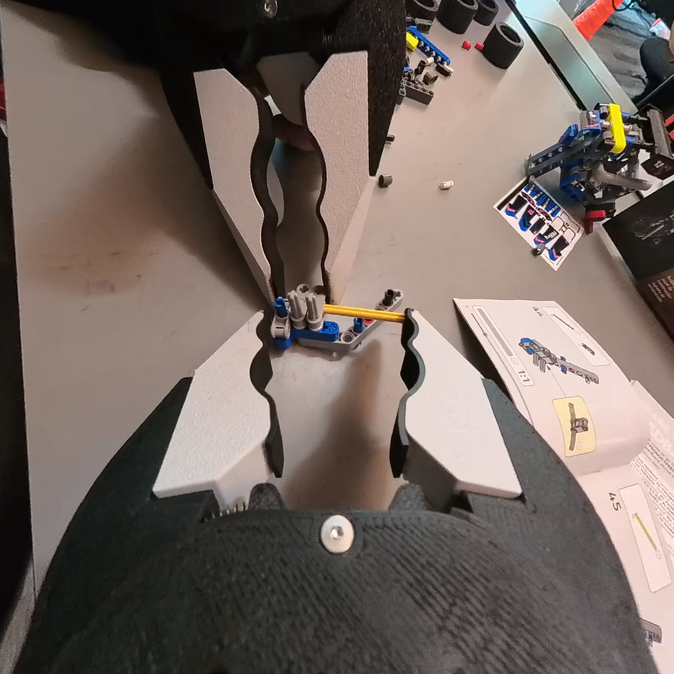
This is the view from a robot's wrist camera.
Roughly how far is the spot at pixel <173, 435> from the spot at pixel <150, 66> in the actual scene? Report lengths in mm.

About 249 mm

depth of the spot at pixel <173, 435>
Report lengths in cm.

About 7.1 cm

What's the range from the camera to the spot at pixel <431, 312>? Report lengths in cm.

About 19.2 cm

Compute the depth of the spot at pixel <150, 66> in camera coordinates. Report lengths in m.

About 0.187 m

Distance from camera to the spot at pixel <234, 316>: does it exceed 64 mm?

Yes

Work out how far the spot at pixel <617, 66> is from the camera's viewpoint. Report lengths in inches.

About 104.9 in

